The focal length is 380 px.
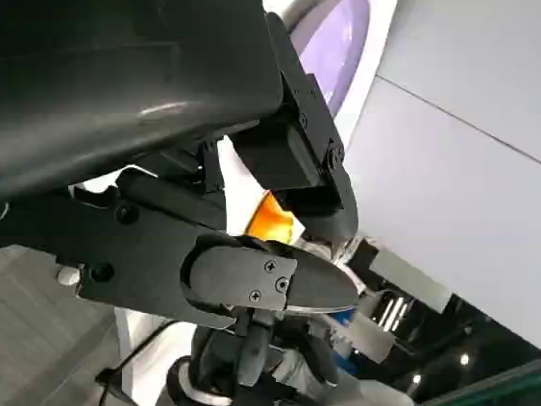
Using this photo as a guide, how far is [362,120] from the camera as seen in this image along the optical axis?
72.1cm

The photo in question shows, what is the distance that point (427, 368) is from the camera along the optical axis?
11.193 ft

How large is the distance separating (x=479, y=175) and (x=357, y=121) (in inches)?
9.49

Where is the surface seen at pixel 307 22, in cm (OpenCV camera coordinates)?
(2.7, -13.2, 27.5)

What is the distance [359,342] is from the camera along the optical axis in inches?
153.93

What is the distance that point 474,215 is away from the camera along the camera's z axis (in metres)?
0.663

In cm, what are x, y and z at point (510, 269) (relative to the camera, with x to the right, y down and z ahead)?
(44.1, 12.2, 66.9)

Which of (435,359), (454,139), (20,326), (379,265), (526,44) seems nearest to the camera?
(526,44)

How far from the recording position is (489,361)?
2821mm

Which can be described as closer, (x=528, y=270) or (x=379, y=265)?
(x=528, y=270)

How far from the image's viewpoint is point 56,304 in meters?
1.139

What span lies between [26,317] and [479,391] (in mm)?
2933

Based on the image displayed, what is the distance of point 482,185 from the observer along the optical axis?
62.1 cm

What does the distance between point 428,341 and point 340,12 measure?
371.3 centimetres

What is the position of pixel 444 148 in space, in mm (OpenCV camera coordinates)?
(297, -94, 633)

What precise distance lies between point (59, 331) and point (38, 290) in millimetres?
233

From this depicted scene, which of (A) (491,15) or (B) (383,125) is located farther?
(B) (383,125)

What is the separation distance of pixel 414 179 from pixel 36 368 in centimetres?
125.4

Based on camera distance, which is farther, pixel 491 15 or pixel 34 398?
pixel 34 398

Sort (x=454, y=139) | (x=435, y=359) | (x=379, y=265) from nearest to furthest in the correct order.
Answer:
1. (x=454, y=139)
2. (x=379, y=265)
3. (x=435, y=359)

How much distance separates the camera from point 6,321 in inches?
39.41

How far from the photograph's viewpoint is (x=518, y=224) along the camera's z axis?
613 millimetres

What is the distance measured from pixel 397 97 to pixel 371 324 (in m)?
3.635
